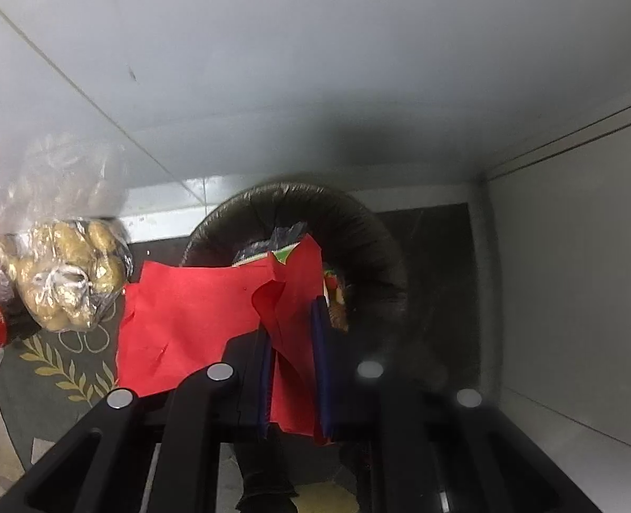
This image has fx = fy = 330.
What's the camera's distance to the black bag near x=365, y=219? Give it in meters. Return JSON.
Answer: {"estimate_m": 0.377}
If I drew a straight line from the black bag near x=365, y=219 to the spot at x=395, y=173, how long would it be? Give it in meters. Return JSON.
Answer: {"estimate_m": 0.216}
Find the depth of the spot at x=536, y=121. Give it in meters. Return JSON.
Answer: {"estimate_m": 0.311}
need distance the spot at x=31, y=125 to the spot at x=536, y=121
Give it in meters. Return JSON.
Answer: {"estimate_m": 0.533}
What's nearer the camera in this picture, the spot at x=321, y=383 or the spot at x=459, y=329? Return JSON.
Answer: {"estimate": "spot at x=321, y=383"}
